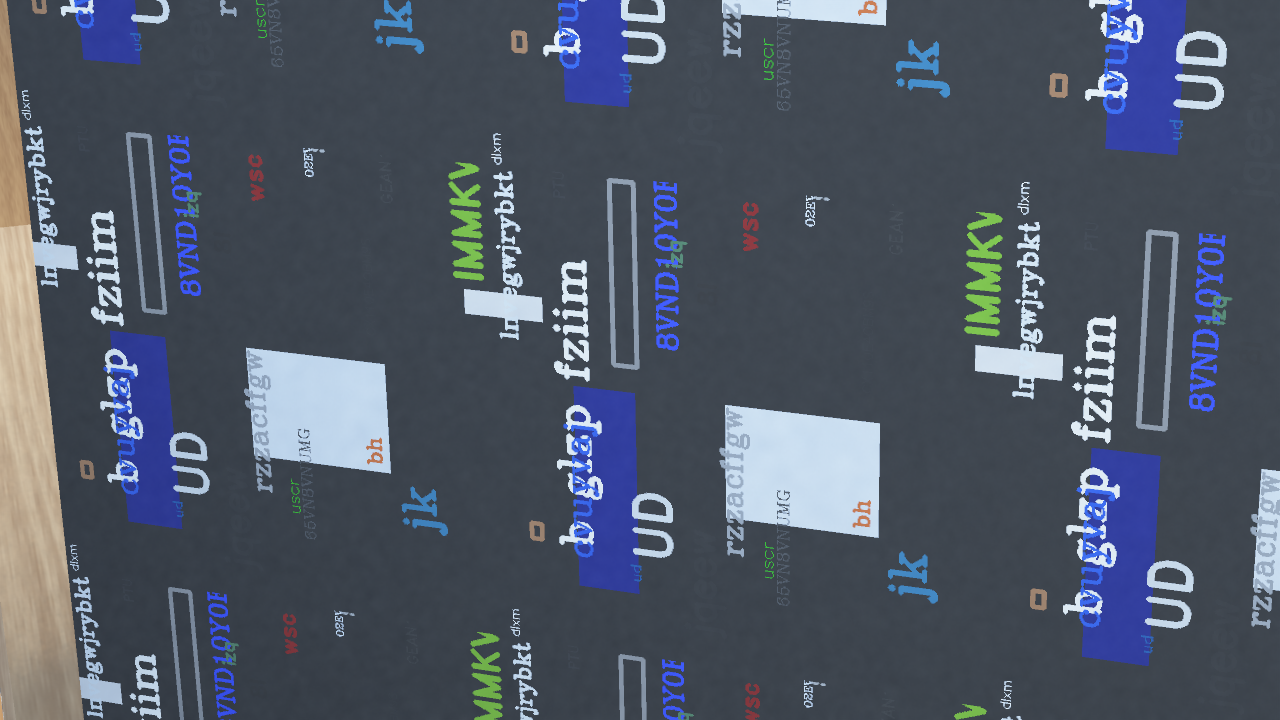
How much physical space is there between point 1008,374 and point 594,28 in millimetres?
57

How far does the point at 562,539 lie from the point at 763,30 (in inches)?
2.64

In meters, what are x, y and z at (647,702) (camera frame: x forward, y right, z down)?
(0.335, 0.001, 0.040)

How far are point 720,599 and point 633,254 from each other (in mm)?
42

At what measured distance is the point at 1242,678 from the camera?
30.9 cm

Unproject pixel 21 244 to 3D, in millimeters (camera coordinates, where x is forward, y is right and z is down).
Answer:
(728, -157, -29)

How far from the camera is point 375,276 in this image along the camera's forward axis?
0.325 m

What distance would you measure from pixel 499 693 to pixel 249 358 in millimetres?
50

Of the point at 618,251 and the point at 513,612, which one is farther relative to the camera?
the point at 513,612

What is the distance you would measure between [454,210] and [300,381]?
0.031 m

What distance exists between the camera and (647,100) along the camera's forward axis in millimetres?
306

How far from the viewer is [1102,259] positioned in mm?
296

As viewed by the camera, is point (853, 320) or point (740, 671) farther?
point (740, 671)

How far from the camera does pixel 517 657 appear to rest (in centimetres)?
33.9

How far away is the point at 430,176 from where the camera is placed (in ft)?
1.044

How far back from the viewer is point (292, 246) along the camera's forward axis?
327mm

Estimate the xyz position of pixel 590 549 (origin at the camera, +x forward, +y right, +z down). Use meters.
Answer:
(0.330, -0.006, 0.022)

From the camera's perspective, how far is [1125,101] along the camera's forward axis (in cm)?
28.9

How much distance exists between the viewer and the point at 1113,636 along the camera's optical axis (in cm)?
31.2

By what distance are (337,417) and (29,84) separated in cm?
5.2
